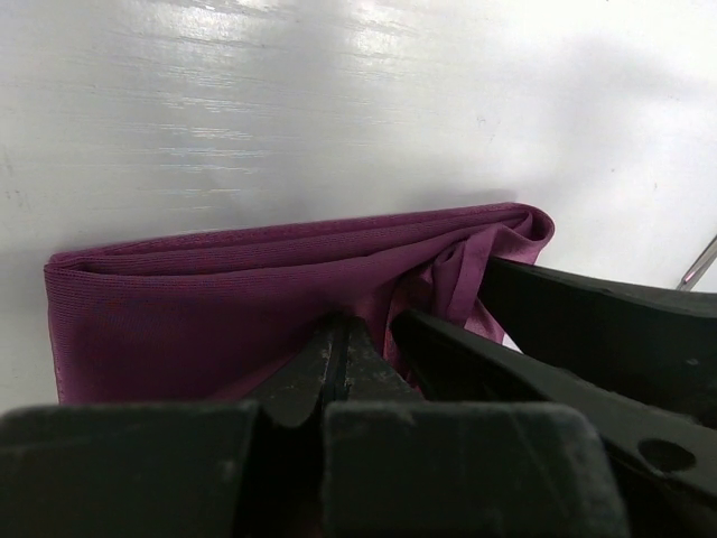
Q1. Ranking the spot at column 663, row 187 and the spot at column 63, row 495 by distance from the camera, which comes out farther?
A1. The spot at column 663, row 187.

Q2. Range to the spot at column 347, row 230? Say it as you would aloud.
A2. Thirteen centimetres.

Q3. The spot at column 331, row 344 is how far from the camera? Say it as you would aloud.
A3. Eleven centimetres.

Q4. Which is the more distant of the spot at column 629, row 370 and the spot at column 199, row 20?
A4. The spot at column 629, row 370.

